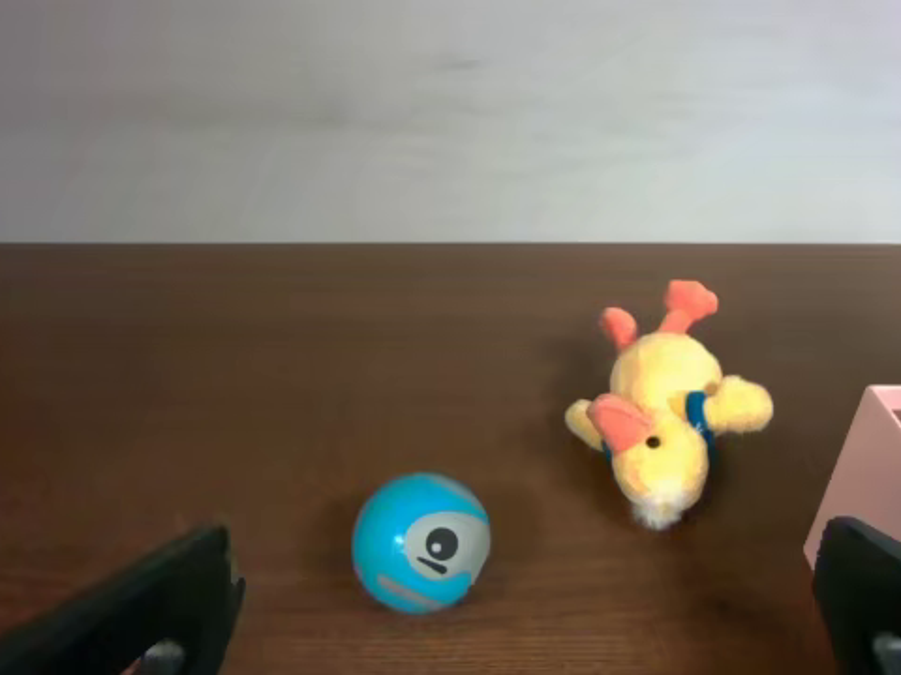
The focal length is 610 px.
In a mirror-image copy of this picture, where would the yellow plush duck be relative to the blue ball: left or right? left
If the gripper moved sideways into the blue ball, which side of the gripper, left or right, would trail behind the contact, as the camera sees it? right
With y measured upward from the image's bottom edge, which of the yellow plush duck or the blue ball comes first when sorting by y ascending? the blue ball
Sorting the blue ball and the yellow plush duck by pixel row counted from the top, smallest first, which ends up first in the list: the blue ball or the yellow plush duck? the yellow plush duck
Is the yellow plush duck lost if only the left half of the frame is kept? yes
